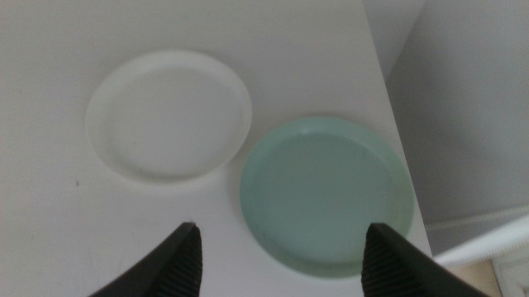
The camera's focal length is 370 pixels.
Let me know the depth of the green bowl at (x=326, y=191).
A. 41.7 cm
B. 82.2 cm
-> A. 41.7 cm
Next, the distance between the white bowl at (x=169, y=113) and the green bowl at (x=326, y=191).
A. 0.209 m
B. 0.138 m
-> A. 0.209 m
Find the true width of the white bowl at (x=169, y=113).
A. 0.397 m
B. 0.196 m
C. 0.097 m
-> B. 0.196 m
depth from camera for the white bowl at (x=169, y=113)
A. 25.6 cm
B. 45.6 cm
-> B. 45.6 cm
